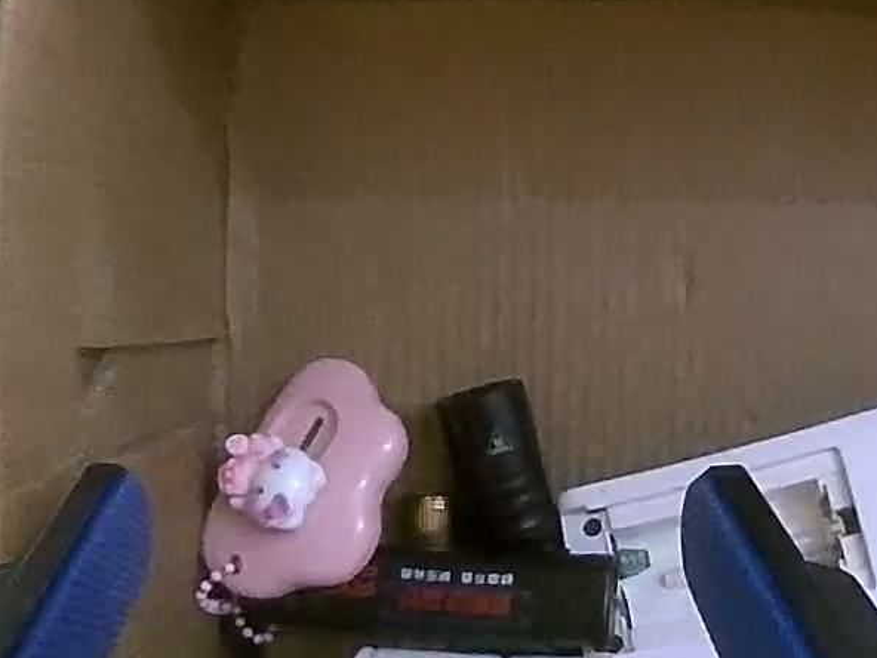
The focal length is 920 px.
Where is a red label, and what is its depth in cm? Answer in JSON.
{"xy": [486, 603], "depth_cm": 16.8}
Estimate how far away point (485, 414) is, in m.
0.184
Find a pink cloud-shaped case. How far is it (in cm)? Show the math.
Position in the image: (331, 485)
Opposite edges: (269, 601), (346, 361)
Size in the image = sqrt((346 - 269)**2 + (601 - 361)**2) = 252 px
True size ~ 5.3 cm
Depth = focal length * true size / size in the image = 920 * 5.3 / 252 = 19.3 cm
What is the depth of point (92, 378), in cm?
13.2
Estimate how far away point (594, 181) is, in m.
0.201
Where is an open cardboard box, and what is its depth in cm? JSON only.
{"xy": [131, 144], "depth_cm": 14.6}
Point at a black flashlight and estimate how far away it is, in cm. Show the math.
Position in the image: (494, 455)
Opposite edges: (455, 488), (543, 463)
Size in the image = sqrt((543 - 455)**2 + (488 - 463)**2) = 91 px
True size ~ 1.9 cm
Depth = focal length * true size / size in the image = 920 * 1.9 / 91 = 19.2 cm
